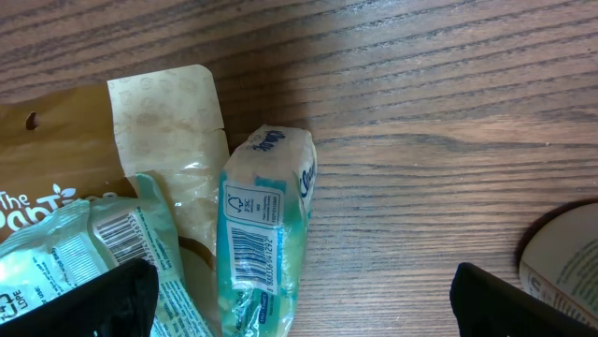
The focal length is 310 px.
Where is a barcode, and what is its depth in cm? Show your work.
Location: (119, 232)
Edge pixels: (111, 251), (143, 237)
Span in pixels = √((143 - 111)² + (251 - 237)²) = 35 px
Physical span ≈ 1.3 cm
Distance from the camera = focal length × physical span / span in pixels = 310 × 1.3 / 35 = 11.5 cm
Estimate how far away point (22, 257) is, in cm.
11.3
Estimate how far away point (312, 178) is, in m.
0.118
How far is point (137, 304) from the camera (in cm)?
8.9
